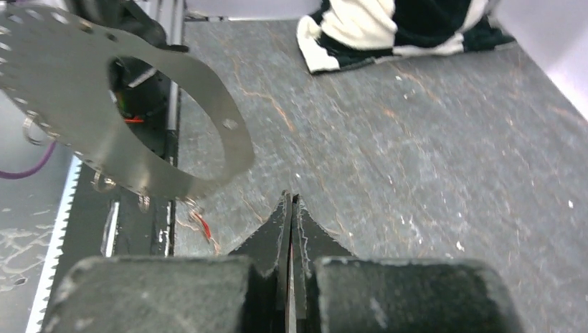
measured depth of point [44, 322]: 30.2 centimeters.
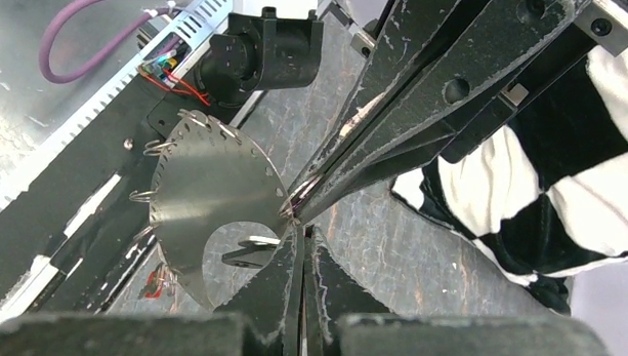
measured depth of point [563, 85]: 52.4 centimeters.
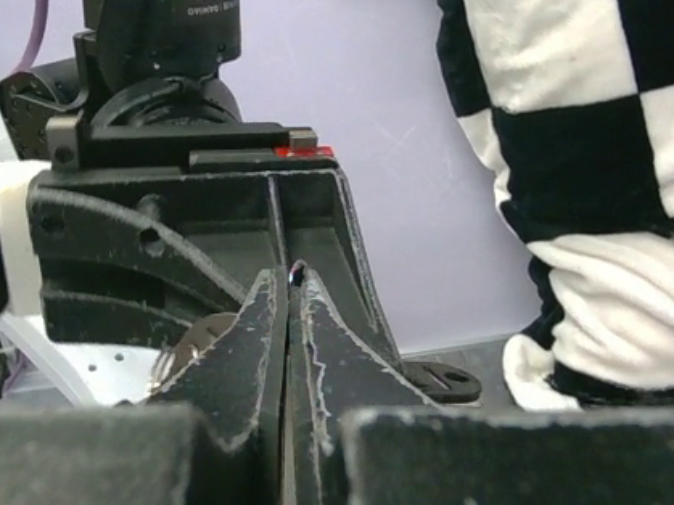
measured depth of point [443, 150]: 70.0 centimeters.
